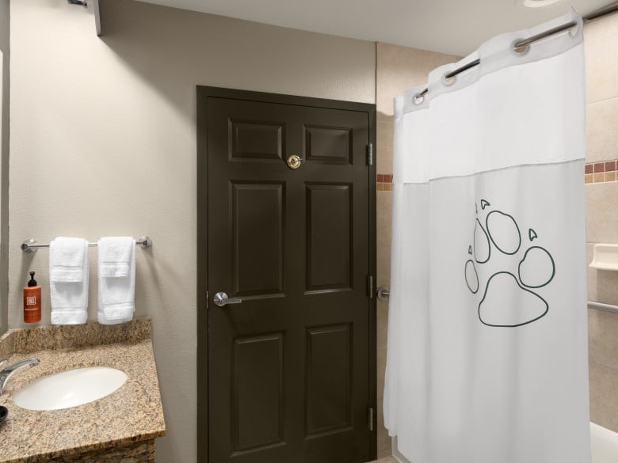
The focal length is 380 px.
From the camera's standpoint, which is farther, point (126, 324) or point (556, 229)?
point (126, 324)

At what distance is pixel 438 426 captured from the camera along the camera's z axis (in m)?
1.48

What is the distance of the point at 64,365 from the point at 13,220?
0.69m

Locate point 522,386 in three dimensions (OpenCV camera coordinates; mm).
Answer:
(656, 478, 1190)

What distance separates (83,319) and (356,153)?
5.45ft

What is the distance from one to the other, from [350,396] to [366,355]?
0.26 metres

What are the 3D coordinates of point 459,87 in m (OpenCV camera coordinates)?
(0.55, -0.54, 1.42)

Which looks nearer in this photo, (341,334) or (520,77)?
(520,77)

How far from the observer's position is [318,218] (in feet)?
7.12

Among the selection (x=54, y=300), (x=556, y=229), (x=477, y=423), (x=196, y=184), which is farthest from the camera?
(x=196, y=184)

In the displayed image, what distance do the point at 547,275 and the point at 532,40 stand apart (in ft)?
2.28

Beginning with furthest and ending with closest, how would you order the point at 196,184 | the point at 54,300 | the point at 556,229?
the point at 196,184 > the point at 54,300 > the point at 556,229

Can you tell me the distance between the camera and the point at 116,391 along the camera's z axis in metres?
1.30

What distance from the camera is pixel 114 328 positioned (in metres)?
1.79

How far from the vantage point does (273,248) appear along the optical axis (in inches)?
81.8

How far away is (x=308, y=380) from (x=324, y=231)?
850mm

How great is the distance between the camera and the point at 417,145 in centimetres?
169

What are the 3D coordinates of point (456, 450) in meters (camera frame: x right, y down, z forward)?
(0.54, 0.81, 1.42)

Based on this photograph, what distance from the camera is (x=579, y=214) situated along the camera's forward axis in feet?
3.53

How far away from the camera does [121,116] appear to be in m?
1.82

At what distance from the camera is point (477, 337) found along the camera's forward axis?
134 cm

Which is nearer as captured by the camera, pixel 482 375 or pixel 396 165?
pixel 482 375

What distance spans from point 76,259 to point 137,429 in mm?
921
